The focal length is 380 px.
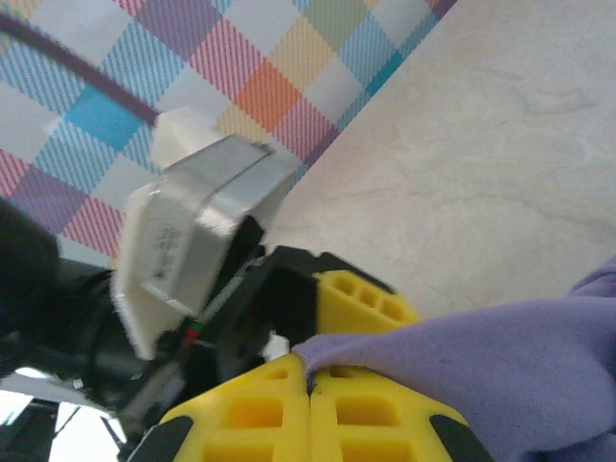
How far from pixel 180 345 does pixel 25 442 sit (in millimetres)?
3617

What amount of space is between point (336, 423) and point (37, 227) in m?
0.145

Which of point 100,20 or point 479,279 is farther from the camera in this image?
point 100,20

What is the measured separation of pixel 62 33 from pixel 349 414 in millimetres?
606

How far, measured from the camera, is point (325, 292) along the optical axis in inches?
6.41

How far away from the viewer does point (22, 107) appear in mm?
511

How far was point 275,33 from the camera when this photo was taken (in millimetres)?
586

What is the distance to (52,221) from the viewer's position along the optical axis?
0.595 m

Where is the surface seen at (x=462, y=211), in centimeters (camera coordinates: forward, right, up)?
(40.9, 17.2, 2.3)

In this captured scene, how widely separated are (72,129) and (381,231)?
1.526 ft

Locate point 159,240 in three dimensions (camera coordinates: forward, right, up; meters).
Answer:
(0.106, -0.041, -0.002)

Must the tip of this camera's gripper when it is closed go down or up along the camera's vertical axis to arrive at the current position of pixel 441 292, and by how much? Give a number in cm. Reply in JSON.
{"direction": "down", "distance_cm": 2.5}

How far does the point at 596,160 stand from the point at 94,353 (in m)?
0.411

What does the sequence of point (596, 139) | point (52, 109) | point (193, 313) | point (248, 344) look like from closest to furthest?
point (193, 313)
point (248, 344)
point (596, 139)
point (52, 109)

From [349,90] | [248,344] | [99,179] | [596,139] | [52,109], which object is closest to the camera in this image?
[248,344]

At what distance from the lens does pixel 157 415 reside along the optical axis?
120 mm

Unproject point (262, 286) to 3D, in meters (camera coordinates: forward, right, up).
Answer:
(0.158, -0.017, -0.022)

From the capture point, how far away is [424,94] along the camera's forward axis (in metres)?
0.542

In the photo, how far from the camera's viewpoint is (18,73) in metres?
0.493

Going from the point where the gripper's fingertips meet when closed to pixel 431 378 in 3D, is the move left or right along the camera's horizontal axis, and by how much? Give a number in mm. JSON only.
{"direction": "right", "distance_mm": 27}

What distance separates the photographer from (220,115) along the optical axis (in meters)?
0.616

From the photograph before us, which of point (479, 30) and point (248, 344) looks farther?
point (479, 30)

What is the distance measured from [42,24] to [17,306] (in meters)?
0.506

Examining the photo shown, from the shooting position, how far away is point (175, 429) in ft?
0.198

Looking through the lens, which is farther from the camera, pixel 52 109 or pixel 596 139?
pixel 52 109

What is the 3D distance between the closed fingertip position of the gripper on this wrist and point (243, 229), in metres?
0.049

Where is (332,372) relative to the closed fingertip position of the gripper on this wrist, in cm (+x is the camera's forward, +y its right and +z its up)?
(-1.2, 0.5, 0.5)
